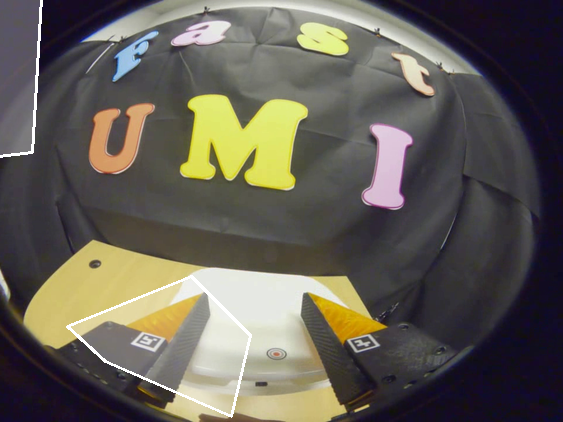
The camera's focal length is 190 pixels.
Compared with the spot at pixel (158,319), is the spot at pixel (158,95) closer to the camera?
No.

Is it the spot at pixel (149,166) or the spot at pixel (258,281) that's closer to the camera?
The spot at pixel (258,281).

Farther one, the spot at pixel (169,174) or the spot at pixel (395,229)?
The spot at pixel (395,229).

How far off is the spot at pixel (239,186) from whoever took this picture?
52.9 cm.

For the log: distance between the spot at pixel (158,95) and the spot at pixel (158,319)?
66.9 cm.

